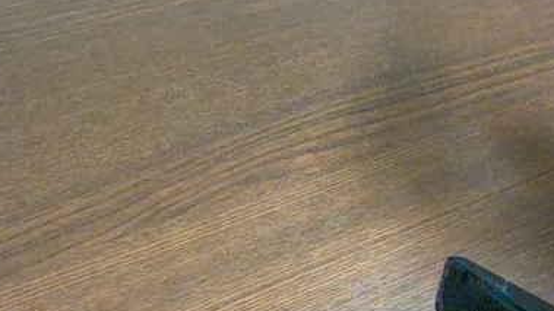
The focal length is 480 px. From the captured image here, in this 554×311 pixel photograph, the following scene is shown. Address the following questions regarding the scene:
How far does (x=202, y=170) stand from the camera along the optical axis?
1.067 feet

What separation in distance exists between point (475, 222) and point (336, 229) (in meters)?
0.099

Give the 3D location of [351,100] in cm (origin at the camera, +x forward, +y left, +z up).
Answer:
(37.5, -5.6, 4.3)

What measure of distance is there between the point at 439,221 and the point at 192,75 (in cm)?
20.4

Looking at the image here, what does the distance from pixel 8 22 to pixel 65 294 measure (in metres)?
0.219

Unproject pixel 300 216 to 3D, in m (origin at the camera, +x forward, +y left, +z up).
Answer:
(0.326, -0.014, -0.040)

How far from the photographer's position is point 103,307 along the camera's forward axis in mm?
276

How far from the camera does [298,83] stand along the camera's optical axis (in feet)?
1.223

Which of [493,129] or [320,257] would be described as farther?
[493,129]

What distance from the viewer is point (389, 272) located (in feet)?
1.057

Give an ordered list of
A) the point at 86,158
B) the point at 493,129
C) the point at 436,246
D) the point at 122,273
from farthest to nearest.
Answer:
the point at 493,129
the point at 436,246
the point at 86,158
the point at 122,273

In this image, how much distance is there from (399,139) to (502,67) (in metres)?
0.126

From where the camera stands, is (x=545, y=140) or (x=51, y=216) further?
(x=545, y=140)

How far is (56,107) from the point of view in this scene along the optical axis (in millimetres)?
322

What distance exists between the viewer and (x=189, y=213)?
31.0 centimetres

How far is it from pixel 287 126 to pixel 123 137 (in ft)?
0.390

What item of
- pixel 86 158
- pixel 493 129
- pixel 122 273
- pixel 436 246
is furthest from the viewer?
pixel 493 129

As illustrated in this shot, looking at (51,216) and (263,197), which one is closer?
(51,216)

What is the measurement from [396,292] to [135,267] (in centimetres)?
16.4

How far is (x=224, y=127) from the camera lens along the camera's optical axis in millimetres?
343

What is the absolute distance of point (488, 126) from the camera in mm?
390

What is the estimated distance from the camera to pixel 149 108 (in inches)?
13.27

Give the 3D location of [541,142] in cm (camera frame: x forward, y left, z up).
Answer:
(39.2, -20.0, 1.1)
